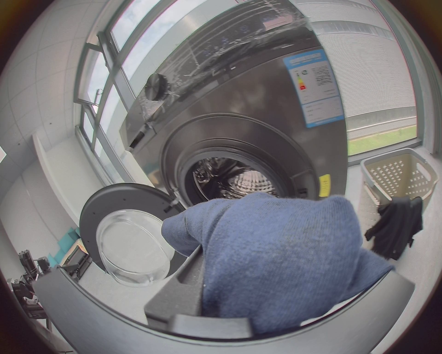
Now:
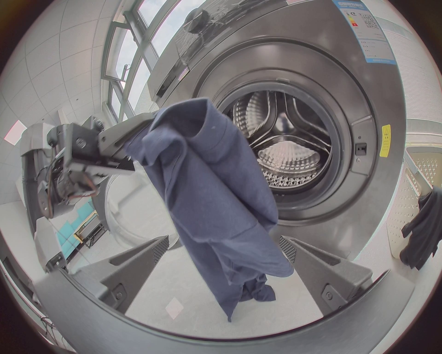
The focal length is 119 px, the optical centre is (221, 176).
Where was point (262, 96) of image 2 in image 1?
hidden
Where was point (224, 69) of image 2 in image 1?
[184, 137]
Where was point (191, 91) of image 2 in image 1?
[160, 151]
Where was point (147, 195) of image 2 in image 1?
[136, 239]
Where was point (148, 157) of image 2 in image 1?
moved
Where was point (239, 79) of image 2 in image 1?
[198, 145]
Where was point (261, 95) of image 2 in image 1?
hidden
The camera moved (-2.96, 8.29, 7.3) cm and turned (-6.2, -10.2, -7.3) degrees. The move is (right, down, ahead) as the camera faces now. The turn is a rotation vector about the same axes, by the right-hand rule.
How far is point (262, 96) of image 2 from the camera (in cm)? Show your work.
Same point in image 1: hidden, so can't triangulate
Depth by eye ≈ 42.1 cm
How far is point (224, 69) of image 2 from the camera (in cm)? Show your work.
Same point in image 1: (184, 137)
Lens distortion: too large to triangulate
Depth by eye ≈ 18.5 cm
